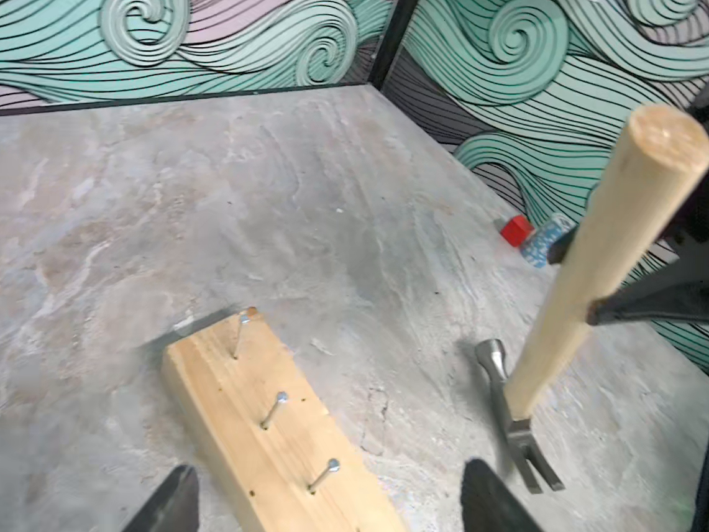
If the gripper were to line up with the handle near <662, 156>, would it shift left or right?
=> right
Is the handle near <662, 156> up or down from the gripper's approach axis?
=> up
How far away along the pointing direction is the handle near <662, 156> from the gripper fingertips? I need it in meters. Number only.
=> 0.094
